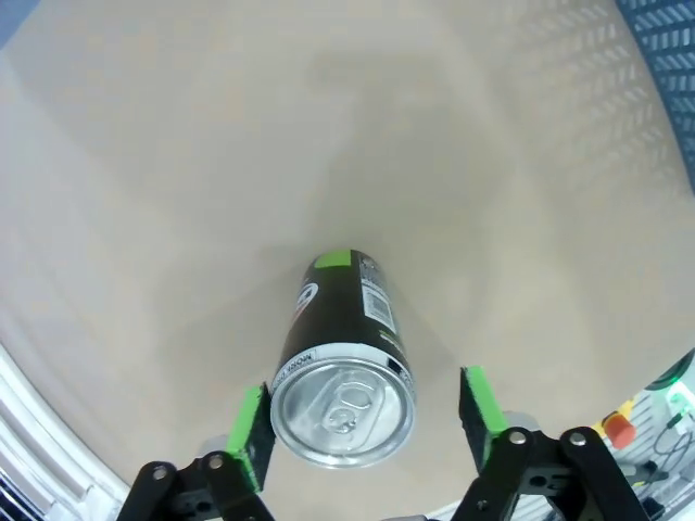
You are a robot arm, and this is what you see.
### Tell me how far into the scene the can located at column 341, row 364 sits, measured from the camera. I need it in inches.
Approx. 4.9 inches

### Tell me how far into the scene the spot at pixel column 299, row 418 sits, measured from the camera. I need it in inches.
Approx. 5.2 inches

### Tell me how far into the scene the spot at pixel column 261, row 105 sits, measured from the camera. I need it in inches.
Approx. 8.8 inches

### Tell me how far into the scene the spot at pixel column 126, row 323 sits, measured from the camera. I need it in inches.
Approx. 10.7 inches

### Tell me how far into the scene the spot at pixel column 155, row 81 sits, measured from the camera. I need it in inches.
Approx. 8.4 inches

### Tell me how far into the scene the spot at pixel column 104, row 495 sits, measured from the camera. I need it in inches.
Approx. 12.6 inches

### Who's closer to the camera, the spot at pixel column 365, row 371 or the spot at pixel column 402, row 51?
The spot at pixel column 365, row 371

